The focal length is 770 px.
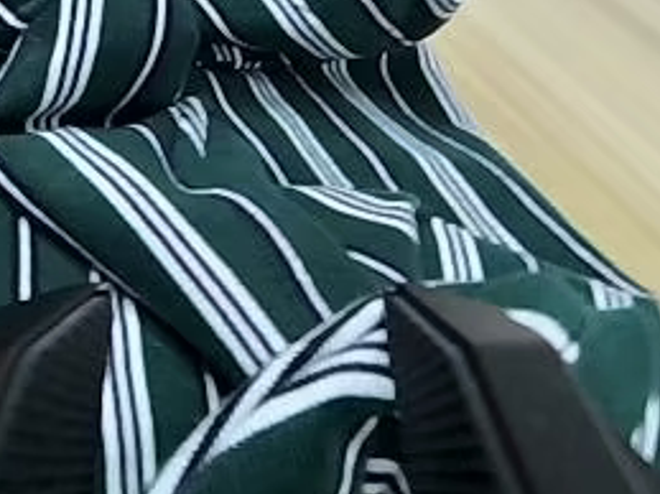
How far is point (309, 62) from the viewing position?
0.232 meters

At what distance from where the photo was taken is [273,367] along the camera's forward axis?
0.124 m

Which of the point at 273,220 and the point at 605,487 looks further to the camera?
the point at 273,220

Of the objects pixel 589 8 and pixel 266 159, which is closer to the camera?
pixel 266 159

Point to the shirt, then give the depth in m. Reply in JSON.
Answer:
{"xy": [279, 413], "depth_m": 0.117}

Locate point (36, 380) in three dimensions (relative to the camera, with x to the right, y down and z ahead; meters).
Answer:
(-0.029, 0.013, 0.074)

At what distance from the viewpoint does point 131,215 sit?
157mm

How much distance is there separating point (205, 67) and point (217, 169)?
0.156 ft

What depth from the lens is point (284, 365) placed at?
12.4cm

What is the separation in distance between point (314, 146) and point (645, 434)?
10.6cm

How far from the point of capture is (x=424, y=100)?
0.258 m

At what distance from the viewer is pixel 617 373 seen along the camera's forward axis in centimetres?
18.5

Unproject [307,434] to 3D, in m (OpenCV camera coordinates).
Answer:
(-0.004, 0.028, 0.116)

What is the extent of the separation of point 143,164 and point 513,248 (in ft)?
0.348

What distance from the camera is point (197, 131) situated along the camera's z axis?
19.3cm

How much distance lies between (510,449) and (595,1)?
0.450 meters

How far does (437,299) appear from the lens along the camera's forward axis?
9.3 cm

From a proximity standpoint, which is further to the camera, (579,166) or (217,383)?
(579,166)
